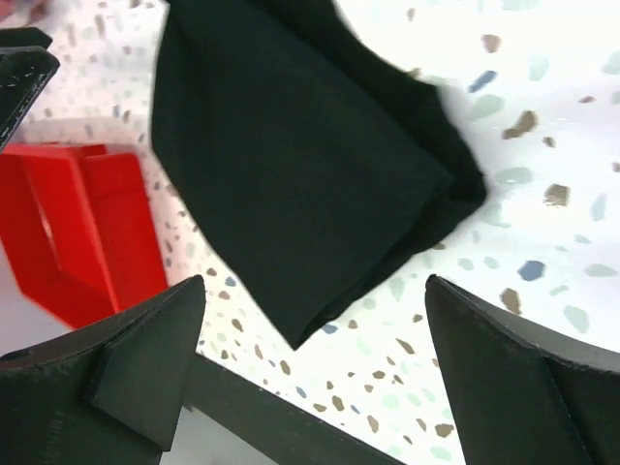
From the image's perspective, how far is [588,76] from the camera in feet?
0.616

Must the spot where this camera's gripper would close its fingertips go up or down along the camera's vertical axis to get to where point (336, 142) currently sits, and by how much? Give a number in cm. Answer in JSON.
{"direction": "up", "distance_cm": 8.7}

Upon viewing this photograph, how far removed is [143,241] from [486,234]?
402mm

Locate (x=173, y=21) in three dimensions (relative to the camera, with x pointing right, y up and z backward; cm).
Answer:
(-12.1, 18.2, -31.6)

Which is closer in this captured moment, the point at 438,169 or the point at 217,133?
the point at 438,169

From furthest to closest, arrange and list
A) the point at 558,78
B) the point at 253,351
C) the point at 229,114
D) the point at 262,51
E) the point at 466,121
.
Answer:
the point at 253,351 → the point at 229,114 → the point at 262,51 → the point at 466,121 → the point at 558,78

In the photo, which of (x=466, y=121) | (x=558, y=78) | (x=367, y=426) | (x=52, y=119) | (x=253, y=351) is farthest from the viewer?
(x=52, y=119)

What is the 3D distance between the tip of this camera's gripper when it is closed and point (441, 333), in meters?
0.050

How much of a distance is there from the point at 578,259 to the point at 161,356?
22.5cm

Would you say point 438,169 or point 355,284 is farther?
point 355,284

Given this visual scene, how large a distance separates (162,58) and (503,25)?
0.901ft

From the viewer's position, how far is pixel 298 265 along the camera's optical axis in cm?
33.3

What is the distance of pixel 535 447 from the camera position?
0.075 m

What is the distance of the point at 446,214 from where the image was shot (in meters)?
0.242

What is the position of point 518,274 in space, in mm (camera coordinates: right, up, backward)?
(127, -23, -240)

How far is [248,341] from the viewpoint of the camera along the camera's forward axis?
0.450m

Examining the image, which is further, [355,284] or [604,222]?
[355,284]

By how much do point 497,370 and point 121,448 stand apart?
3.51 inches

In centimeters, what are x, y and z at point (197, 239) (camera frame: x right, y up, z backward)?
(-14.1, -0.1, -44.4)

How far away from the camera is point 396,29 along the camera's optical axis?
0.235 m

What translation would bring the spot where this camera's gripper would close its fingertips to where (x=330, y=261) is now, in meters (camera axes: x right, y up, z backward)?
(0.012, 0.000, -0.162)

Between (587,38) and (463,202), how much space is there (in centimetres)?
10.0

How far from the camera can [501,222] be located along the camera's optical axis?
0.774ft

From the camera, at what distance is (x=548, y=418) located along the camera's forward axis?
7.0 centimetres

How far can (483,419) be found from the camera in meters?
0.097

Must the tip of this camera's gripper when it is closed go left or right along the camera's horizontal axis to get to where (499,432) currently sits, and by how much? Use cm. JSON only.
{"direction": "right", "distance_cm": 4.4}

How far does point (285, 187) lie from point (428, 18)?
0.509ft
